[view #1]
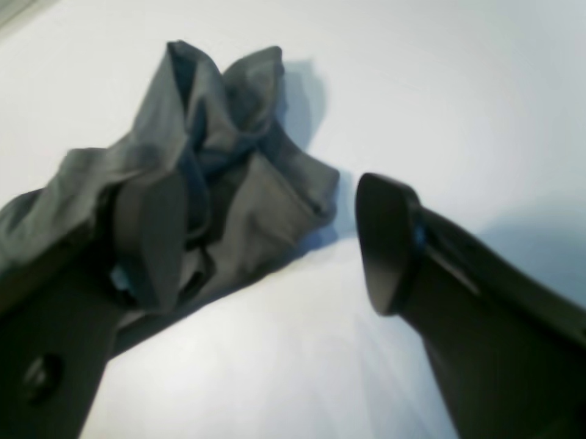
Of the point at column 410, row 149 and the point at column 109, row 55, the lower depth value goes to the point at column 410, row 149.
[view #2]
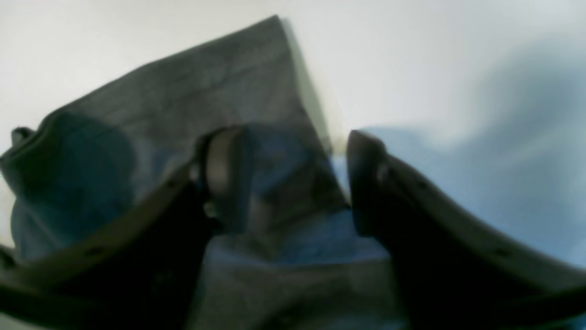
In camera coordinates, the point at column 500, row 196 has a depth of 13.0 cm.
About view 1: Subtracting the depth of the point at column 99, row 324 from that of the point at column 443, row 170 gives 10.8 cm.
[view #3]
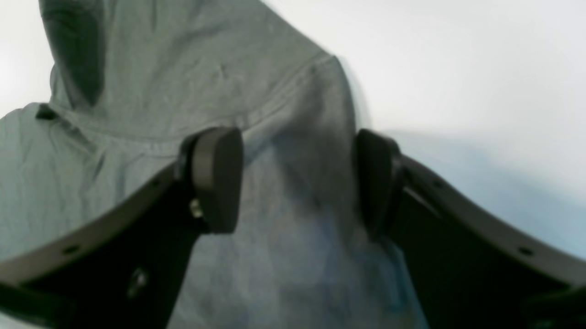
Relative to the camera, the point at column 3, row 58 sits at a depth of 17.6 cm.
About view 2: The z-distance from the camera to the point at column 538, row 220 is 13.5 cm.
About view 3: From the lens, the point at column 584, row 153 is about 9.6 cm away.
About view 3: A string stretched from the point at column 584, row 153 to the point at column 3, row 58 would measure 34.0 cm.
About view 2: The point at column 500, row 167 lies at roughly 12.6 cm from the camera.
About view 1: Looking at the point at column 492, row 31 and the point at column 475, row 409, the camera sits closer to the point at column 475, row 409.
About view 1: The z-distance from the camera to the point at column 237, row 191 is 18.3 cm.
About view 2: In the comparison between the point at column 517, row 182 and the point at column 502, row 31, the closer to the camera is the point at column 502, row 31.
